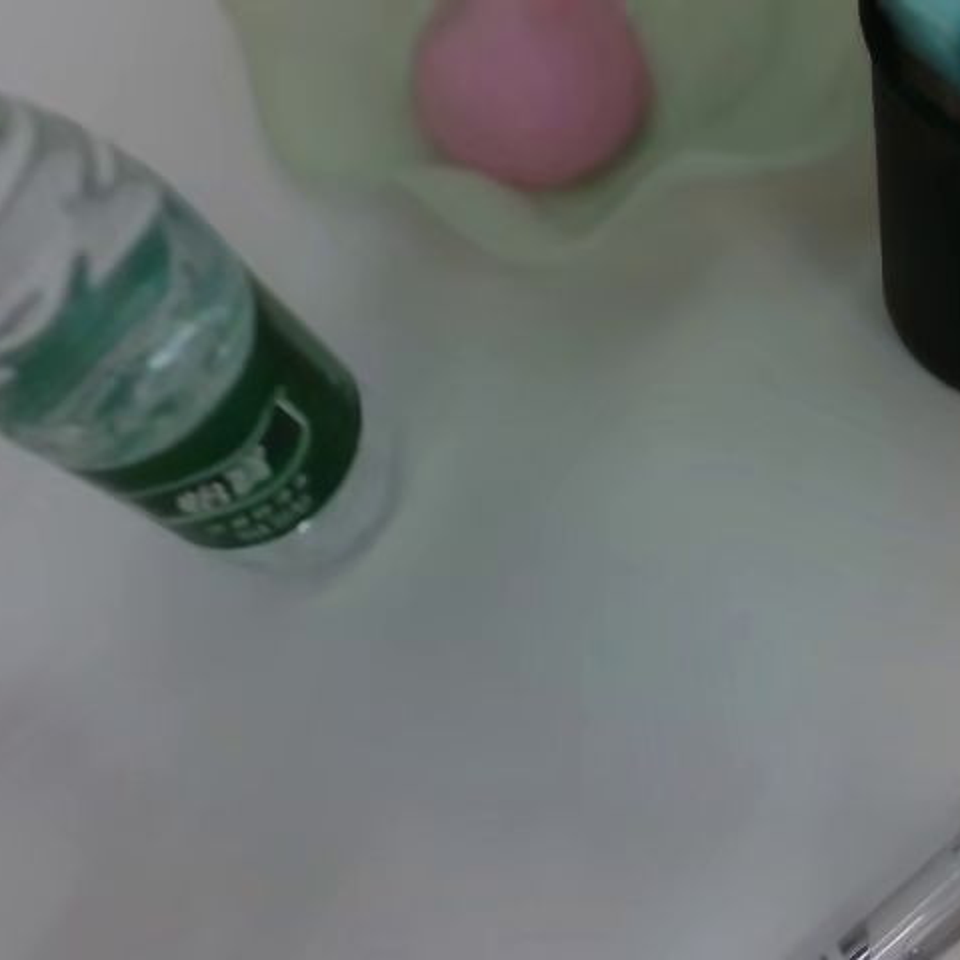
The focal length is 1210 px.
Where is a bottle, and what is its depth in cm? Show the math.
Location: (149, 369)
Edges: (80, 477), (223, 244)
Apparent size = sqrt((223 - 80)**2 + (477 - 244)**2) = 273 px
Actual size ~ 5.6 cm
Depth = focal length * actual size / apparent size = 1210 * 5.6 / 273 = 24.8 cm
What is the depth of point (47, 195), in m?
0.216
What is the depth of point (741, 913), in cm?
26.3
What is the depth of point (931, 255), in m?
0.262
